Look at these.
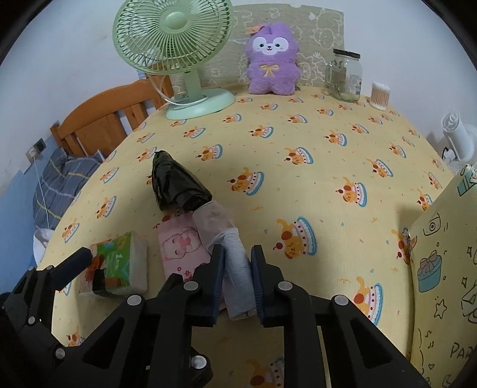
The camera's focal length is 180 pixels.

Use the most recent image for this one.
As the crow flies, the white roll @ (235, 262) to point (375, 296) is 0.11 m.
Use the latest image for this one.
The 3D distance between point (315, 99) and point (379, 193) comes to 0.31 m.
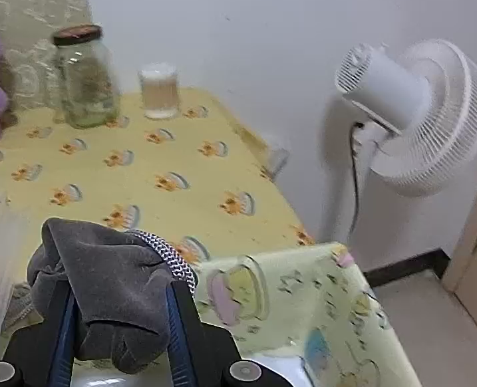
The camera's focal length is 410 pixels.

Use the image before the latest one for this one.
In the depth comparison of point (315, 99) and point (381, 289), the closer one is point (381, 289).
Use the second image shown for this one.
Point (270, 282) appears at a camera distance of 0.22 m.
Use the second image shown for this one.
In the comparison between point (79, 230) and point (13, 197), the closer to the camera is point (79, 230).
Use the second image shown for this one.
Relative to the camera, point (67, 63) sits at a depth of 0.50 m.
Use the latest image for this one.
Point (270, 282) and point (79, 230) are 0.13 m apart.
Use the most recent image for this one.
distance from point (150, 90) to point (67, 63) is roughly 0.12 m
